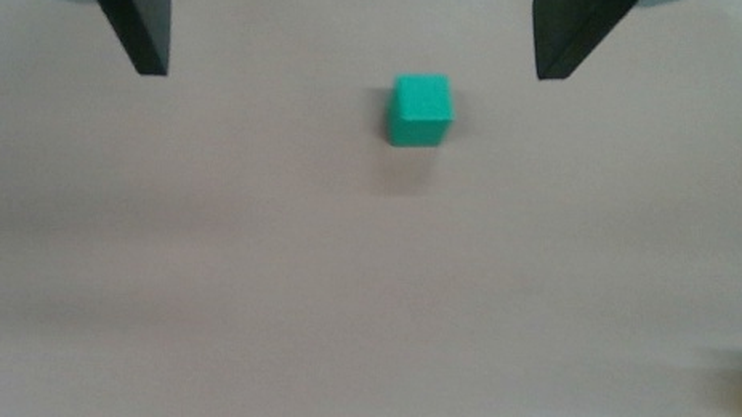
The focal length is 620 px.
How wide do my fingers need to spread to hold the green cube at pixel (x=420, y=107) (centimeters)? 6.3
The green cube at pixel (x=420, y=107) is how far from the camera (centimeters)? 57.0
